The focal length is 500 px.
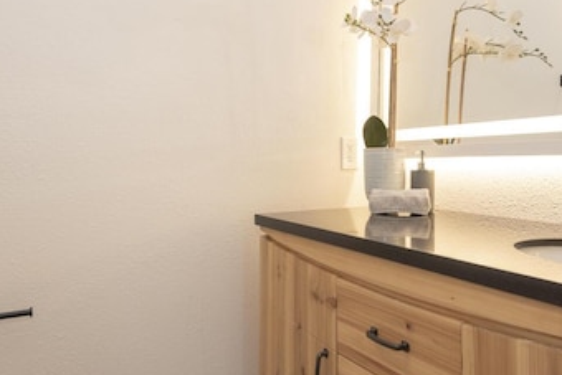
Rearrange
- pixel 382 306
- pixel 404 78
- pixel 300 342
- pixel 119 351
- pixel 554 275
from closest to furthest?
1. pixel 554 275
2. pixel 382 306
3. pixel 300 342
4. pixel 119 351
5. pixel 404 78

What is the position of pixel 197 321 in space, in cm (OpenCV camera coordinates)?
(-25, 42, 157)

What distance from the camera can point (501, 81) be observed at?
1417mm

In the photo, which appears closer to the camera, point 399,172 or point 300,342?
point 300,342

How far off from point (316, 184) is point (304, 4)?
2.04 ft

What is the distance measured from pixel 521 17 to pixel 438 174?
52 cm

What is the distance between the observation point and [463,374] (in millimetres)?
733

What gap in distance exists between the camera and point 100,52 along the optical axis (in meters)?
1.41

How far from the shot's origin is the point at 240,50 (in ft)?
5.30

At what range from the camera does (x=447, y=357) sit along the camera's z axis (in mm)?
767

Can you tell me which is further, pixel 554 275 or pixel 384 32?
pixel 384 32

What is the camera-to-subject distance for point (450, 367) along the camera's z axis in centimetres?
76

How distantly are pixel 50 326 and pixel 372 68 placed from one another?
136 centimetres

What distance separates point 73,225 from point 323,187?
820mm

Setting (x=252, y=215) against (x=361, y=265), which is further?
(x=252, y=215)

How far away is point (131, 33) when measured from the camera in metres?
1.46

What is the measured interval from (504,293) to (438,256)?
0.42ft

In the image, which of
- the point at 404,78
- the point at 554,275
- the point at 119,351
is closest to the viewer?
the point at 554,275

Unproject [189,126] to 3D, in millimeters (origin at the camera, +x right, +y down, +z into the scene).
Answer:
(-271, -183, 1538)

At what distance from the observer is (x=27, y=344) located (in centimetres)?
134

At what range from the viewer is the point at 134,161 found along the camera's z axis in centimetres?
146

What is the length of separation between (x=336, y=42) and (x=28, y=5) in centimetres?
97

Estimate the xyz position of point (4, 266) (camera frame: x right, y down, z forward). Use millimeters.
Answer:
(-693, 201, 1313)
